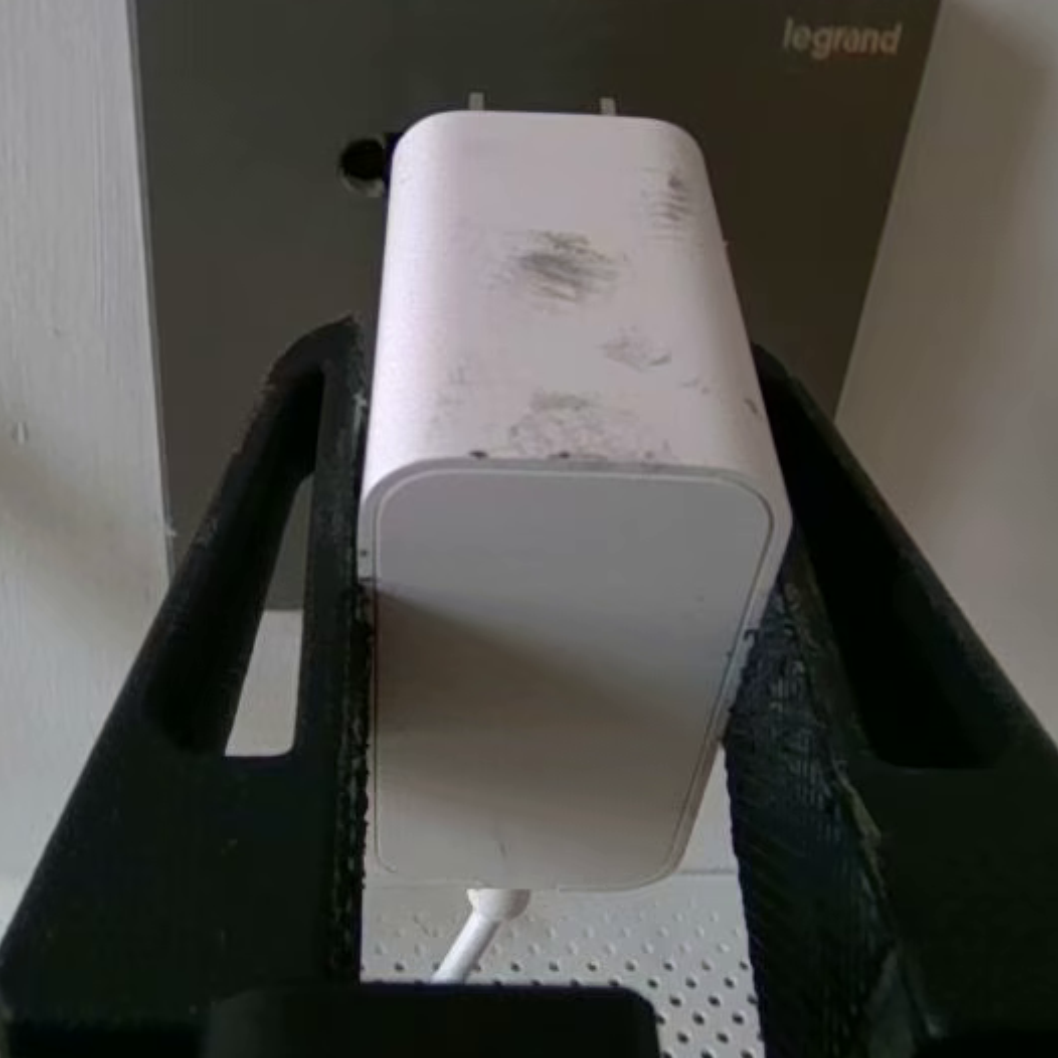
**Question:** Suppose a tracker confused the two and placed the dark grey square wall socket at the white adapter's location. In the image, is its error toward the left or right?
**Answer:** Right.

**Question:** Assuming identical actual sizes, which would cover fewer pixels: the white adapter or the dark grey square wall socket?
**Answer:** The dark grey square wall socket.

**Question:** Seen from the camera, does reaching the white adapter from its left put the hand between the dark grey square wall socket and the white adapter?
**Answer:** Yes.

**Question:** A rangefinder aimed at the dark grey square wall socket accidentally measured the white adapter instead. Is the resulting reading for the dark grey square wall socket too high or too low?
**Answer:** Too low.

